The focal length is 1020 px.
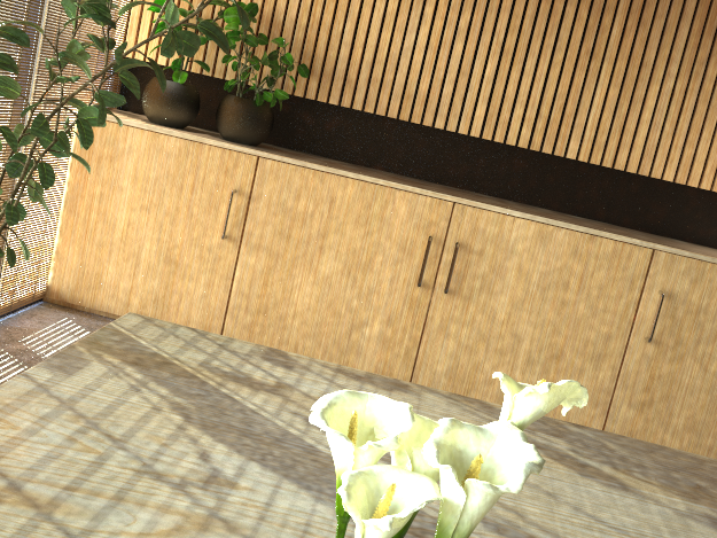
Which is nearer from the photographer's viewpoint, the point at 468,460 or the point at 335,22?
the point at 468,460

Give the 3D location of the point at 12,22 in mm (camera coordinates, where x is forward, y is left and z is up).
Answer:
(4567, 1561, 1111)

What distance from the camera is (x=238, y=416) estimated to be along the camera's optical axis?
7.87 feet

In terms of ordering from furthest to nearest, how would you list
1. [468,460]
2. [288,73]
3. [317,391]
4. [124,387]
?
[288,73], [317,391], [124,387], [468,460]

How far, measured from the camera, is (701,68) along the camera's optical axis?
6513mm

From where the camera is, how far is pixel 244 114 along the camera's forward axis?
637cm

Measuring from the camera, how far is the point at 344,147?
702 cm

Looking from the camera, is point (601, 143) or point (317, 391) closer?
point (317, 391)

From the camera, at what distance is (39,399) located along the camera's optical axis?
7.26ft

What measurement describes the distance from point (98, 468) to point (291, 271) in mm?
4443

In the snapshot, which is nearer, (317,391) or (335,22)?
(317,391)

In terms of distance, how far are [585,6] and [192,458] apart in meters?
5.22

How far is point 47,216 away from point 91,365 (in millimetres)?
3977

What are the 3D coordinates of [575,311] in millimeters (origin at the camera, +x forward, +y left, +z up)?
(6209, -1317, -258)

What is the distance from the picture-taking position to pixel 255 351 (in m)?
3.00

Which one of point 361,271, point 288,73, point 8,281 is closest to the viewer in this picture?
point 8,281

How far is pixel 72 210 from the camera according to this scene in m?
6.44

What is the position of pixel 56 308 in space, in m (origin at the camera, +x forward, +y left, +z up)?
(6.49, 1.94, -0.25)

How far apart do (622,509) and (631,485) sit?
20 cm

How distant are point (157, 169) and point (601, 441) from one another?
4.11m

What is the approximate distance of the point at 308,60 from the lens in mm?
6758

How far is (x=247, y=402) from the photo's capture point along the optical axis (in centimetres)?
252

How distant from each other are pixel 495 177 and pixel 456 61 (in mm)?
834
